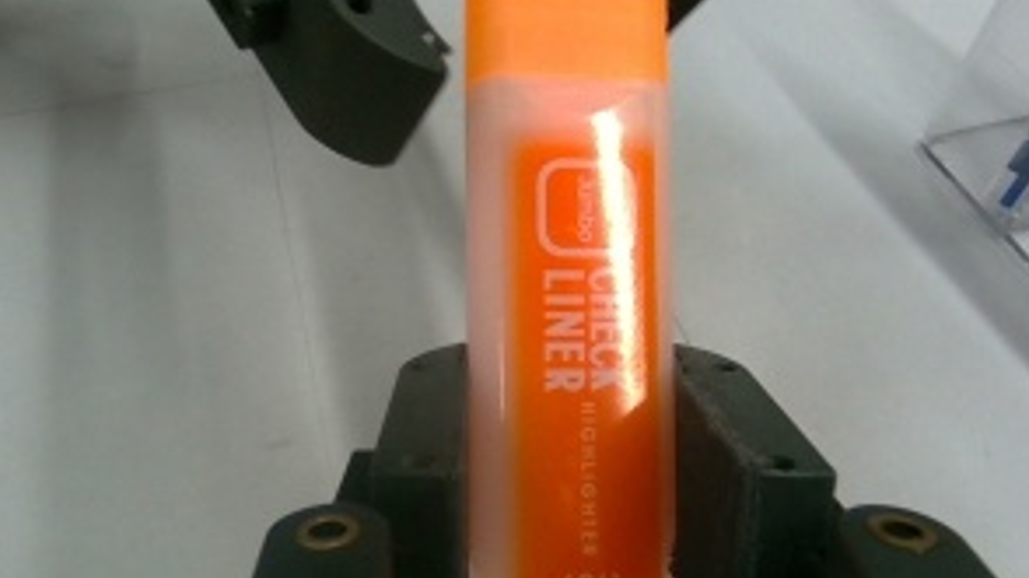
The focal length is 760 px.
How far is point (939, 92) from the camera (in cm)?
25.2
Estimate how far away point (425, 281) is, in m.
0.203
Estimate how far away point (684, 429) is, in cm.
8.2
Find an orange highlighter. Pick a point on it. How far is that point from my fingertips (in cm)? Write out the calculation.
Where the fingertips would meet: pixel (559, 411), depth ≈ 11.2 cm
Orange highlighter: pixel (565, 352), depth ≈ 8.0 cm
Forward = object depth − fingertip depth = 8.0 − 11.2 = -3.2 cm
Right of the fingertips ≈ -0.2 cm
Down from the fingertips ≈ -0.8 cm
Distance = √(forward² + right² + down²) = √((-3.2)² + (-0.2)² + (-0.8)²) = 3.3 cm
